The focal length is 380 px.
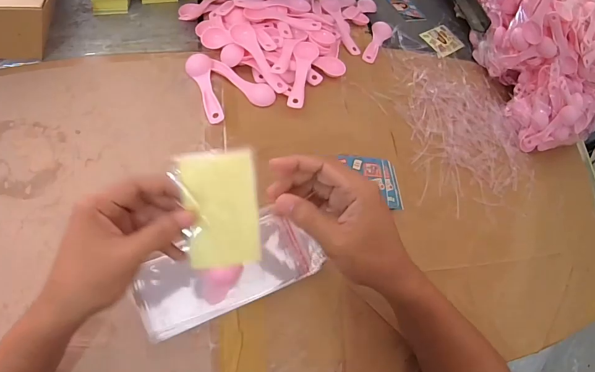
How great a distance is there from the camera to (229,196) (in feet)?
0.953

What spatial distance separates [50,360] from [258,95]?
1.247ft

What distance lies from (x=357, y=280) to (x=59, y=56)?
1.622 feet

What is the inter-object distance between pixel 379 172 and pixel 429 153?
0.332 ft

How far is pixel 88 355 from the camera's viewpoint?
0.306m

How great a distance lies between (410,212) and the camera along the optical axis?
0.462 m

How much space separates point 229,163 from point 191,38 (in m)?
0.318

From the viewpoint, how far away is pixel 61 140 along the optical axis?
38.9 cm

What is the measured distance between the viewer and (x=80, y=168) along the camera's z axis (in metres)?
0.380

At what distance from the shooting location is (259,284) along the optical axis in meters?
0.442

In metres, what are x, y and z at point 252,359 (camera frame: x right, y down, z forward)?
(-0.038, 0.172, 0.350)

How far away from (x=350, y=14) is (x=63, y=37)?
459 mm

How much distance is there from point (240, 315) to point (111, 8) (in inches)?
19.33

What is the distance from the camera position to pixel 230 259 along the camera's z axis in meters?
0.297

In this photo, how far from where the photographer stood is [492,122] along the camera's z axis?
55.1 cm

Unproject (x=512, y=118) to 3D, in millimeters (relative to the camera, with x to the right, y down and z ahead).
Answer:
(374, -110, 566)

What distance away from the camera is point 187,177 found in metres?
0.284

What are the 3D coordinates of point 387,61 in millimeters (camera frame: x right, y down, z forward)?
(149, -192, 570)
